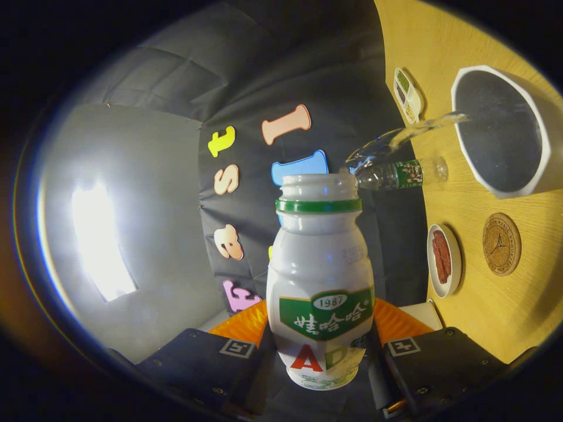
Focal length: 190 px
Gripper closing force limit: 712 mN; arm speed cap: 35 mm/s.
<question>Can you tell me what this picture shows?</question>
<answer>A fisheye view shows a gripper with orange fingers holding a white bottle, with colourful letters on a dark cloth and a wooden table with a dark-centred white container, a clear bottle and small dishes.</answer>
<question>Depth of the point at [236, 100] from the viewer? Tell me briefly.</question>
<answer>Maybe 34.8 in.</answer>
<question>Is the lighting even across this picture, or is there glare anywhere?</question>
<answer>It is uneven, with a bright white glare on the grey area at the left and dark corners around the round fisheye view.</answer>
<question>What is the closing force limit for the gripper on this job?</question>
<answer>The gripper's closing force limit is 712 mN.</answer>
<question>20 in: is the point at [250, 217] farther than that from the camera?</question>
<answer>Yes</answer>
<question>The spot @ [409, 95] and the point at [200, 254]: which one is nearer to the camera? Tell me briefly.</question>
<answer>The spot @ [409, 95], by the look of it.</answer>
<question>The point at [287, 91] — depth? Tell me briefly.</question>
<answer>Roughly 31.3 in.</answer>
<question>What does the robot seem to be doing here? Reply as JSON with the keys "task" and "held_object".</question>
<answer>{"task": "holding a bottle up near a table, possibly to pour from it or place it", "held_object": "white plastic bottle with a green label"}</answer>
